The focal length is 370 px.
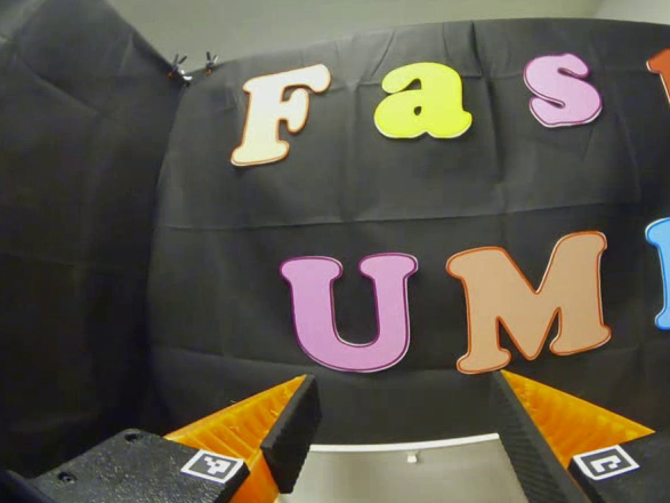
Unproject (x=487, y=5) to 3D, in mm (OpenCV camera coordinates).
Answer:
(806, -1570, 1452)

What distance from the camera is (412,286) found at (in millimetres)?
702

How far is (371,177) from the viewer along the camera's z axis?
75.3 centimetres

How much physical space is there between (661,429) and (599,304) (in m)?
0.440

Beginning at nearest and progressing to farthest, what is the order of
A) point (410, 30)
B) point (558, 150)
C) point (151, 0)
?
point (558, 150), point (410, 30), point (151, 0)

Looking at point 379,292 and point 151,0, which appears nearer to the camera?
point 379,292

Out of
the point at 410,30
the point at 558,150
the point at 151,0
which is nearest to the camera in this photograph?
the point at 558,150

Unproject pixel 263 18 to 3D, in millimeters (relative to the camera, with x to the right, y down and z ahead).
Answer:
(-487, -1442, 1624)

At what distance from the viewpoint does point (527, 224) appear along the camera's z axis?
2.090 ft

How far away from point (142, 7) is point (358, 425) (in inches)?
93.56

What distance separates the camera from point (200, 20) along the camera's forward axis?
158.4 cm

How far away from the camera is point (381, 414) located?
707 mm

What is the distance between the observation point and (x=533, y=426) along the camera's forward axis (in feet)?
0.307

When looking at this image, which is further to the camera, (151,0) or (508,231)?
(151,0)

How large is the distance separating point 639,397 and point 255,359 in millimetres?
883

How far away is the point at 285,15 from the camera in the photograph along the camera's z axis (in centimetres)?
161.0

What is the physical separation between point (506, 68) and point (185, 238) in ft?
3.026

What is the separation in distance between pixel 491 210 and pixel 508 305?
0.219m

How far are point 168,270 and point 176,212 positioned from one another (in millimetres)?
166

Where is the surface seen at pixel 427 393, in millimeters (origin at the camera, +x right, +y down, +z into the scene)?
(174, 341, 682)

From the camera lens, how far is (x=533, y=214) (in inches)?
24.96

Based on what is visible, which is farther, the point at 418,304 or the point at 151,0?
the point at 151,0

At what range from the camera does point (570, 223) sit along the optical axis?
608 mm
